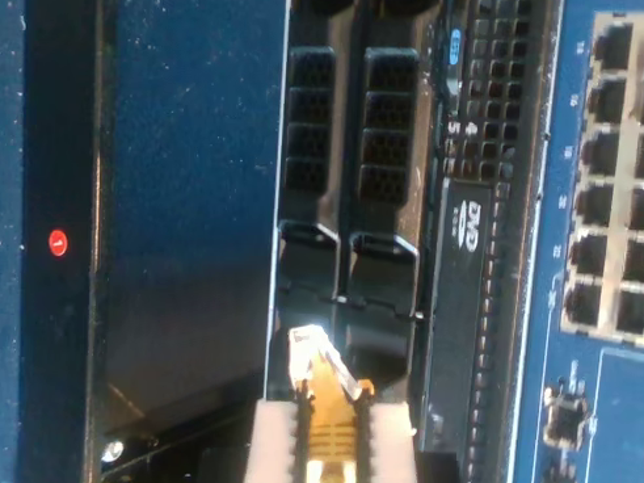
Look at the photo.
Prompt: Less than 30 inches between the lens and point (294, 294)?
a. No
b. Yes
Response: b

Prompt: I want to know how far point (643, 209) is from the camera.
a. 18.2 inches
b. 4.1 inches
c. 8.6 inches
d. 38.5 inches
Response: c

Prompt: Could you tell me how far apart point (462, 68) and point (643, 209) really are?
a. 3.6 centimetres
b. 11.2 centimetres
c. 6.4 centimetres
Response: c

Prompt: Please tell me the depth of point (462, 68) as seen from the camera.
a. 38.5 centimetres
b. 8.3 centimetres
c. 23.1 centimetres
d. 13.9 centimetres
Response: c

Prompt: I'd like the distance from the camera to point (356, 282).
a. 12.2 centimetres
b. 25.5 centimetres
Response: b

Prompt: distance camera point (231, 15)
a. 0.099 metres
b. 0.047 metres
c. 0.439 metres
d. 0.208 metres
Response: c

